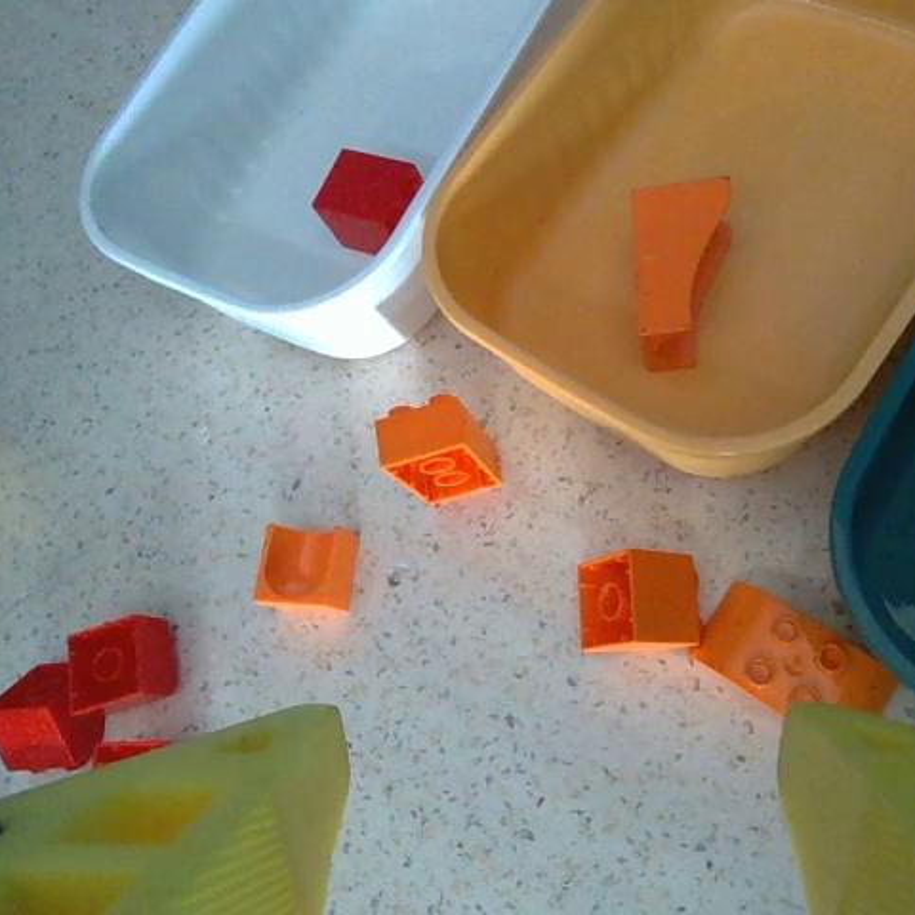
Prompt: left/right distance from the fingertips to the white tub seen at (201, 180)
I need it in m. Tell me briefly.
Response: I'd say 0.172 m left.

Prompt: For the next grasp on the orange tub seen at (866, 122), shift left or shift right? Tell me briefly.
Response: Hmm, right.

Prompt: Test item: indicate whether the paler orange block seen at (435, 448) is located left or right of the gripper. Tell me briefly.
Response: Pretty sure it's left.

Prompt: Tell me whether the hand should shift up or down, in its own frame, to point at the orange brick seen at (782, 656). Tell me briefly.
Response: You'd move down.

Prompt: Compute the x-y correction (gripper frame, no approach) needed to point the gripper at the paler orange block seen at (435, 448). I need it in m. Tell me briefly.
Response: The gripper should go 0.042 m left and 0.037 m down.

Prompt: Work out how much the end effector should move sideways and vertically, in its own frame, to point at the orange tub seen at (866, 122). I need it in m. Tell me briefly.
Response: You'd move 0.131 m right and 0.064 m up.

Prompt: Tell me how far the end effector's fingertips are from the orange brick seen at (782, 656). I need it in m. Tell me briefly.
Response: 0.168 m, roughly.

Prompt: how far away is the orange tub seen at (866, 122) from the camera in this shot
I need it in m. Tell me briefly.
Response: 0.312 m or so.

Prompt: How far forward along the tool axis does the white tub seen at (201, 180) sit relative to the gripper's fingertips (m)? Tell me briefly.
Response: Roughly 0.315 m ahead of the tips.

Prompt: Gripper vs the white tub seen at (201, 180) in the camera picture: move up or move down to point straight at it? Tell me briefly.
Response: Move up in the image.

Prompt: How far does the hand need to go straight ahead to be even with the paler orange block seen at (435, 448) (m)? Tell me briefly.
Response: Around 0.167 m to go.

